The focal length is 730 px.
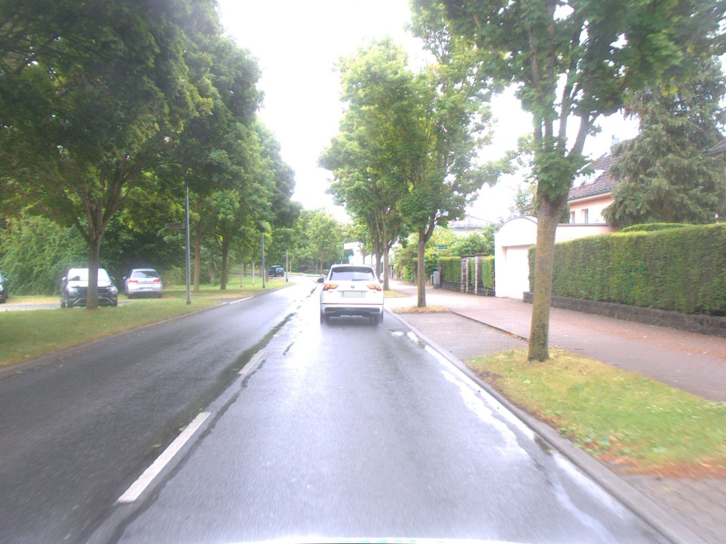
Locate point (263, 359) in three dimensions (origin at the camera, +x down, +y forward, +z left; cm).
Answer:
(142, 1247, 169)

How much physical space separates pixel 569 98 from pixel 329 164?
1736 centimetres

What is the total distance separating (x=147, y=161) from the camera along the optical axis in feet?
78.8

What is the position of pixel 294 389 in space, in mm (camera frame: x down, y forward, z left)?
(1395, 9122, 856)

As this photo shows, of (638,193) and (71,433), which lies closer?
(71,433)

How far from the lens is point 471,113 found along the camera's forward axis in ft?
78.7

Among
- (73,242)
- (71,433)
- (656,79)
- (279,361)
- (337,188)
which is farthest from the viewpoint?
(337,188)

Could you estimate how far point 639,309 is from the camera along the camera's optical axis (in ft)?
60.1

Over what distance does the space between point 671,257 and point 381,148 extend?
11807 mm

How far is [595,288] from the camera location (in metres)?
21.8

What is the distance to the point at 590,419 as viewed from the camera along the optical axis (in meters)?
7.11

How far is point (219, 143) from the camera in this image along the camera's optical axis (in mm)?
23458

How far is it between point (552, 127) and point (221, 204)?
29.0 meters

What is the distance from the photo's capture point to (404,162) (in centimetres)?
2500

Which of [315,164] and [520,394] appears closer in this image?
[520,394]

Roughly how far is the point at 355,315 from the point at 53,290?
2927 cm

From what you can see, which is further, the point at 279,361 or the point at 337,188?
the point at 337,188

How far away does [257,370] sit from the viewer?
10.9 metres

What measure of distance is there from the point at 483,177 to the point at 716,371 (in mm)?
15601

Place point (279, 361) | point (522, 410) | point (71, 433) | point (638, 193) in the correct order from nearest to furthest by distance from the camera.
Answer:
1. point (71, 433)
2. point (522, 410)
3. point (279, 361)
4. point (638, 193)

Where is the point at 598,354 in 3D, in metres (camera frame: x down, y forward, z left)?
(1.27, 11.94, -3.82)

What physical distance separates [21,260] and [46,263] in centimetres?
185

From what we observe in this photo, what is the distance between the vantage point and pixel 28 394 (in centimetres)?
880
